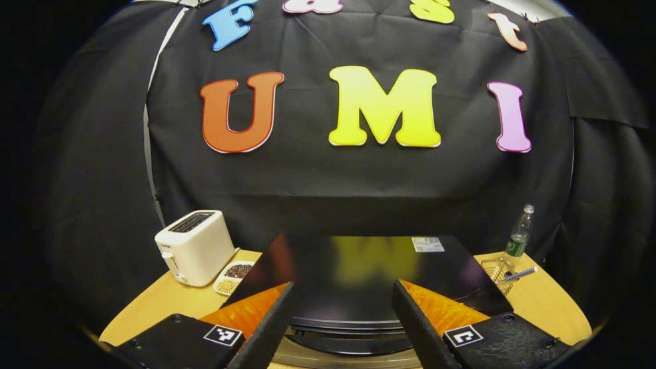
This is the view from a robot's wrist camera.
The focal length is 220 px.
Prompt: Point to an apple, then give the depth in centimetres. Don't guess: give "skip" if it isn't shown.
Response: skip

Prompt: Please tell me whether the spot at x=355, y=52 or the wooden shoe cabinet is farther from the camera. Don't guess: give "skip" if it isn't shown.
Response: skip

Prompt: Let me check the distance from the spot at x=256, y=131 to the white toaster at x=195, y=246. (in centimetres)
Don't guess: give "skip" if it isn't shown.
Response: 44.4 centimeters

